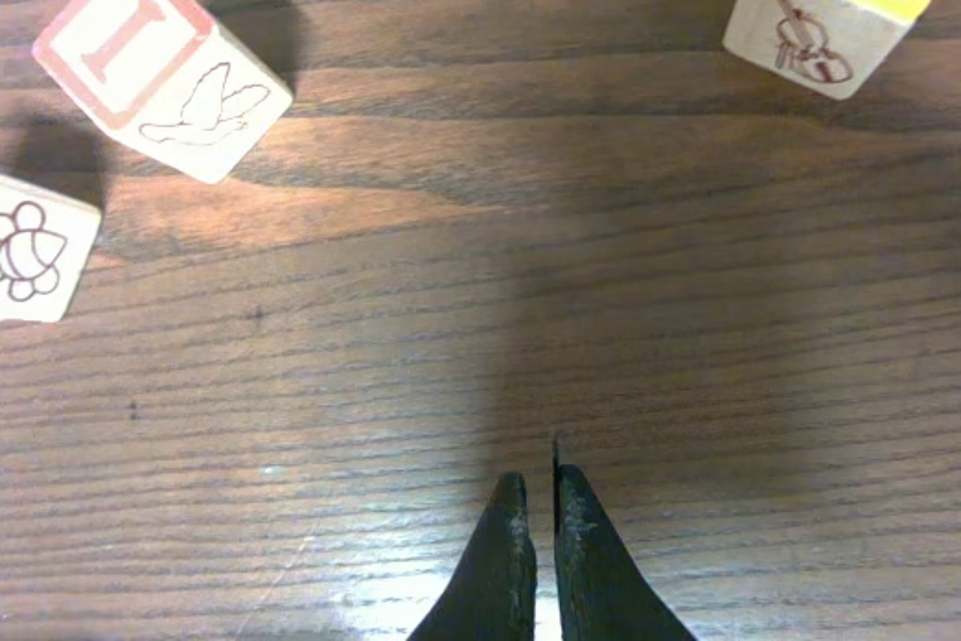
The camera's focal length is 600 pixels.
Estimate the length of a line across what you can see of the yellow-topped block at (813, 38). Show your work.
Physical size ≈ 3.6 cm
Edge pixels: (722, 38), (903, 38)
Size in the image = 903 − 722 = 181 px
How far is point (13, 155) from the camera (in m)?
0.15
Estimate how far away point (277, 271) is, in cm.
13.8
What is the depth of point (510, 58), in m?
0.14
